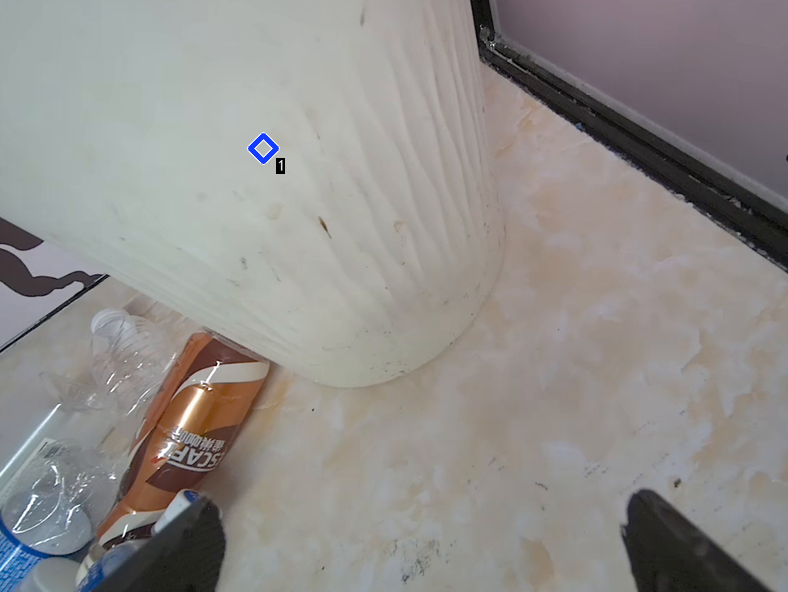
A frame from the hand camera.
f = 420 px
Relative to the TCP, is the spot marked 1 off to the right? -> No
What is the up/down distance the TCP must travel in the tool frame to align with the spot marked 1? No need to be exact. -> 0.06 meters up
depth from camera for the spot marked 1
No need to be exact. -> ~0.13 meters
